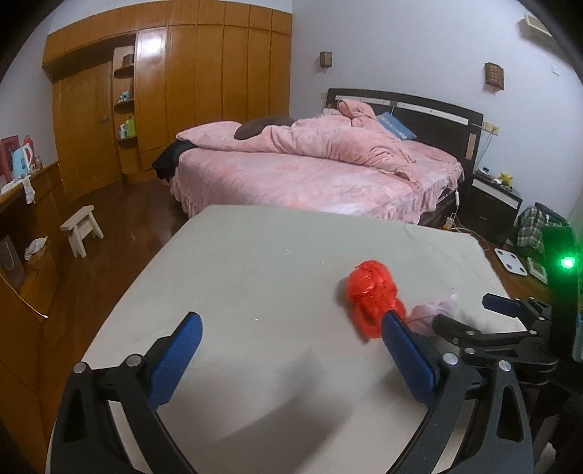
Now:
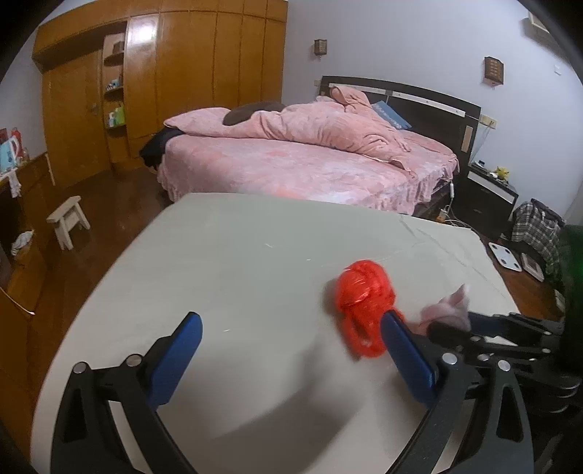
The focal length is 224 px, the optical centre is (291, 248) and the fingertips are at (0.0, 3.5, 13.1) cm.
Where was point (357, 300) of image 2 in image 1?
[365, 292]
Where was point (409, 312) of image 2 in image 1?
[410, 306]
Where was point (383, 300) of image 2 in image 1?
[387, 292]
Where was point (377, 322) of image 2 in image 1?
[381, 312]
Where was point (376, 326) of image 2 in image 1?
[380, 319]
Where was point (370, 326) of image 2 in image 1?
[376, 312]
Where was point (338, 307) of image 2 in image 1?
[349, 299]
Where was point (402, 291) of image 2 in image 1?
[403, 288]
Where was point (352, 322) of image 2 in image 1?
[360, 311]
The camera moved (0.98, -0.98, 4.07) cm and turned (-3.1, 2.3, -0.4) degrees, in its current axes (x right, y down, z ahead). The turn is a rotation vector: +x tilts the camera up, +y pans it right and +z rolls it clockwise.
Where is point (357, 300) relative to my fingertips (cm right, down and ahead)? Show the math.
Match in image 1: (365, 292)
Lens distortion: small
Without the rotation = (365, 292) rotated by (3.1, -2.3, 0.4) degrees = (354, 280)
Disparity in y = 280 - 300 = -20 px
Pixels from centre = 280 - 248 = 32 px
Depth = (focal length * move down - pixels from centre * move ahead) / disparity = (224 * (-0.98) - 32 * 4.07) / (-20) = (-219.52 - 130.24) / (-20) = -349.76 / (-20) = 17.5 cm
Right of the camera ≈ 5.4 cm
Down from the camera ≈ 4.3 cm
Offset = (right, down, depth) - fingertips = (5.4, 4.3, 17.5) - (0.0, 3.5, 13.1) = (5.4, 0.8, 4.4) cm
If I closed now, would that point be between the fingertips? no
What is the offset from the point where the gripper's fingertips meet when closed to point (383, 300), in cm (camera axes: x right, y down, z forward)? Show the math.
Match in image 1: (387, 292)
Lens distortion: too large to triangulate
Estimated depth ≈ 17.0 cm
Right of the camera ≈ 7.6 cm
Down from the camera ≈ 4.3 cm
Offset = (right, down, depth) - fingertips = (7.6, 4.3, 17.0) - (0.0, 3.5, 13.1) = (7.6, 0.8, 3.9) cm
If I closed now, would that point be between the fingertips? no
